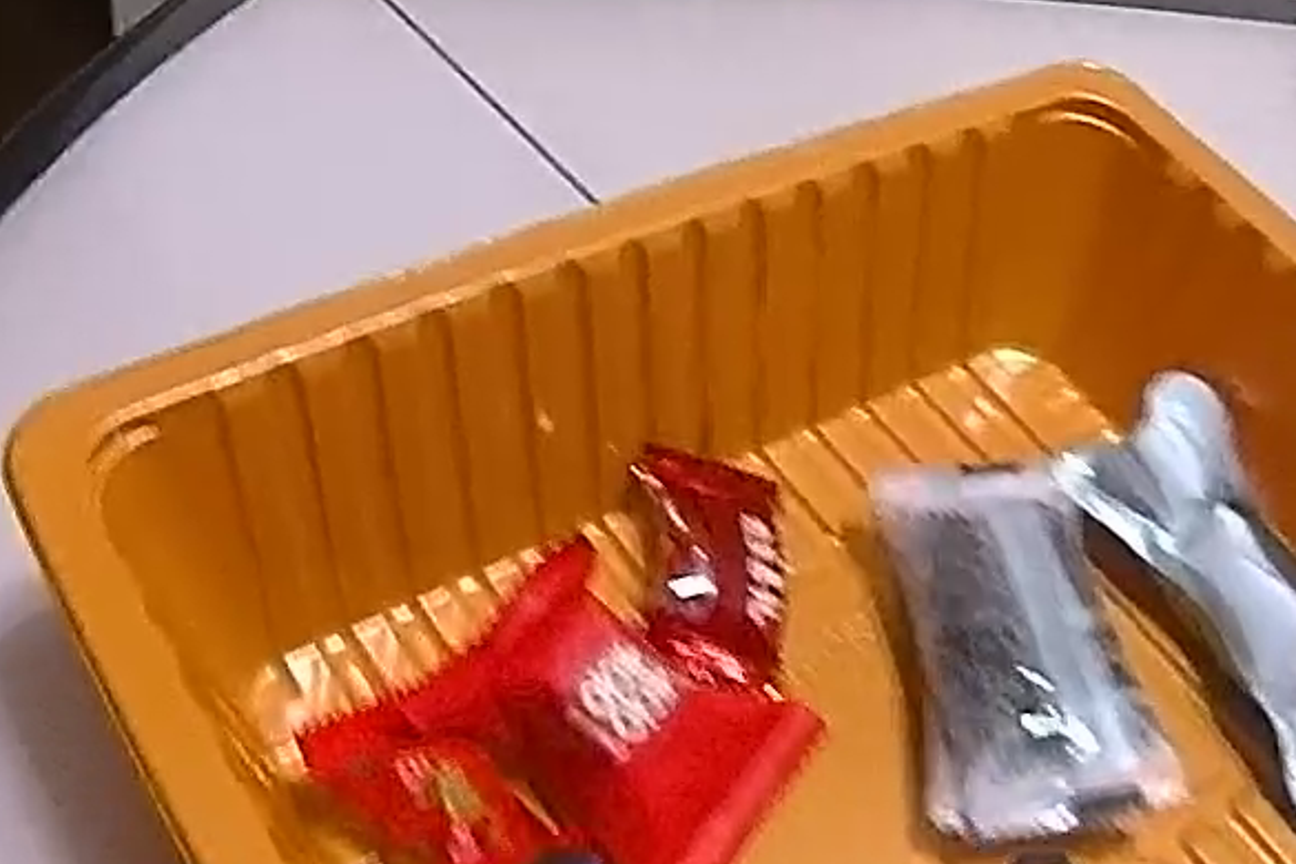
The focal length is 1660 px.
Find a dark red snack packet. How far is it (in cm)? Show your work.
Location: (723, 585)
Edges: (651, 569), (786, 558)
Size in pixels = √((786 − 651)² + (569 − 558)²) = 135 px
Physical size ≈ 2.9 cm
Depth = focal length × physical size / size in pixels = 1660 × 2.9 / 135 = 35.7 cm
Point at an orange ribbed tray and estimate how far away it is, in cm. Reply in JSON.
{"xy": [280, 515], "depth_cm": 30.1}
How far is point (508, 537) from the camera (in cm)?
34.1
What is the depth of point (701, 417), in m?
0.36
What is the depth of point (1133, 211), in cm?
38.7
